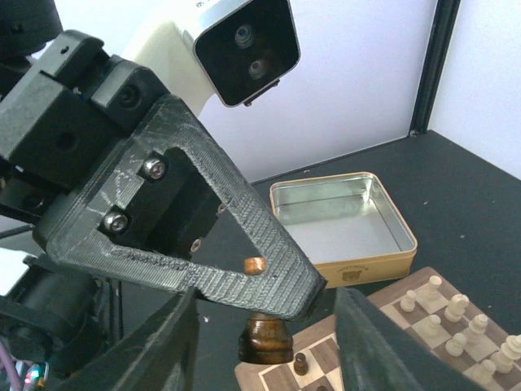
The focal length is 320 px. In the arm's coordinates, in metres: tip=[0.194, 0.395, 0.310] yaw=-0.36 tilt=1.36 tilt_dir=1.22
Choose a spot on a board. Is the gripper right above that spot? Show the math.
Board: at (315, 341)
Spot straight below the gripper: (266, 307)
Offset right in the picture ≈ 0.039 m
Offset up in the picture ≈ 0.130 m, ignoring height (the point only appears below the landing spot because of the viewpoint)
Picture right, in the arm's axes = (cos(yaw), sin(yaw)) = (cos(-0.36), sin(-0.36)) = (0.936, -0.352)
Picture up, in the arm's axes = (-sin(yaw), cos(yaw)) = (0.352, 0.936)
Move = offset right × picture right + offset up × picture up = 0.039 × (0.936, -0.352) + 0.130 × (0.352, 0.936) = (0.082, 0.108) m
Goal = tip + move = (0.194, 0.395) + (0.082, 0.108) = (0.276, 0.503) m
Length of the move = √(0.082² + 0.108²) = 0.136 m
Lined up (within 0.02 m)? 0.136 ≥ 0.02, so no
